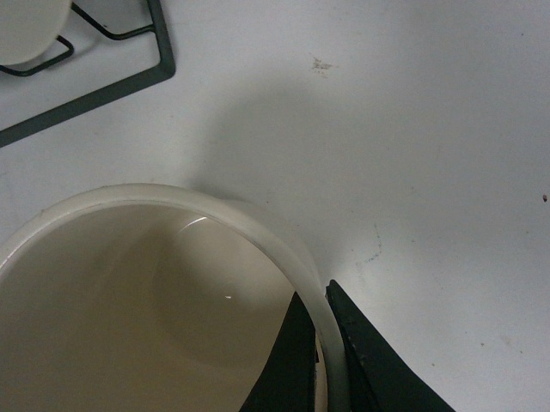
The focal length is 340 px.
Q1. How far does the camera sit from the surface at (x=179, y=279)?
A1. It's about 6.3 inches away.

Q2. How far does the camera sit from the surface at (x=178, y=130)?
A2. It's about 7.5 inches away.

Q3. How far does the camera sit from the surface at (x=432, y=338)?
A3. It's about 6.1 inches away.

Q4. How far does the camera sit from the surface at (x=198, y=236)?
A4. It's about 6.3 inches away.

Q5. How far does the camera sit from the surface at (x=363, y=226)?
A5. It's about 6.5 inches away.

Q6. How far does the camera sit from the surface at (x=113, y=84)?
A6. It's about 7.6 inches away.

